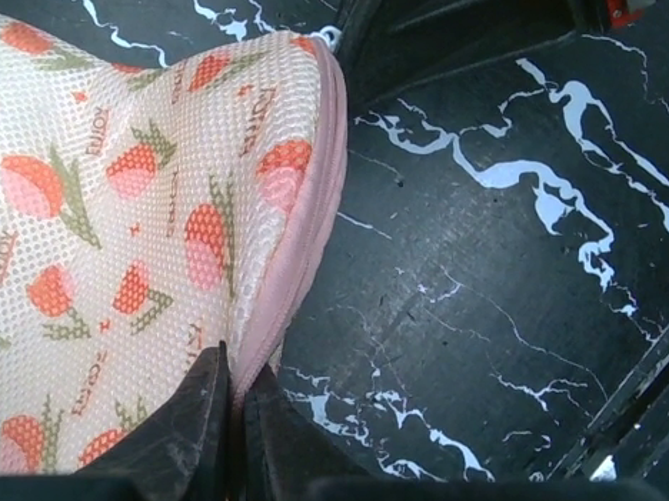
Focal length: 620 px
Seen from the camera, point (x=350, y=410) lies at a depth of 28.9 centimeters.
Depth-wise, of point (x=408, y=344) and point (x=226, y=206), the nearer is point (x=226, y=206).
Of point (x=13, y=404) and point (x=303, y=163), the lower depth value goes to point (x=303, y=163).
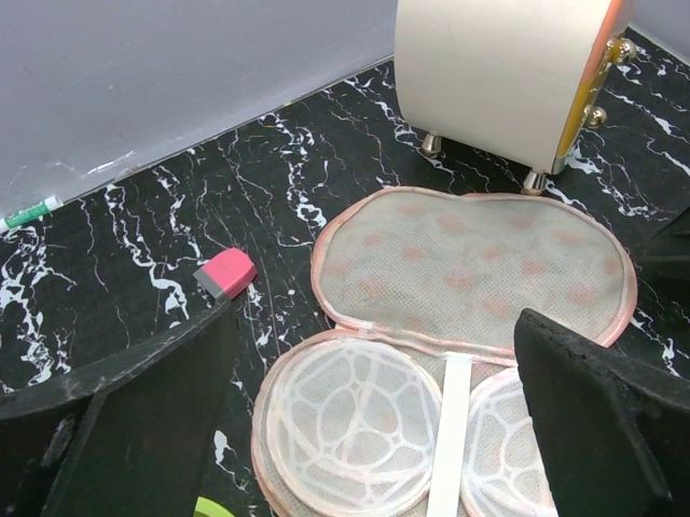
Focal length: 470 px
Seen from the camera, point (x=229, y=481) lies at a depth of 39.2 centimeters.
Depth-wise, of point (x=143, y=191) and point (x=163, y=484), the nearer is point (x=163, y=484).
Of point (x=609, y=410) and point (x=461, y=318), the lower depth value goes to point (x=609, y=410).
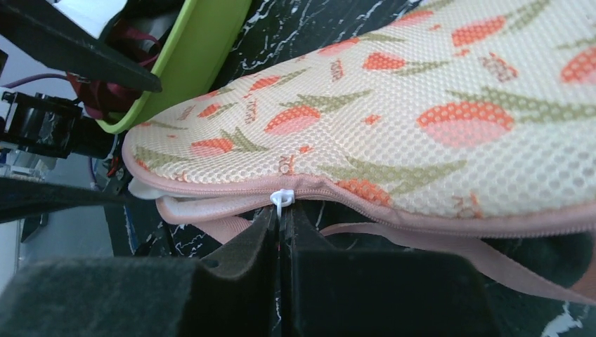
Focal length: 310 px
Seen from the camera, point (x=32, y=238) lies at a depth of 71.3 centimeters.
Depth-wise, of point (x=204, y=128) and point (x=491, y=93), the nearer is point (x=491, y=93).
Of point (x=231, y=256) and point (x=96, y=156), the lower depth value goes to point (x=231, y=256).
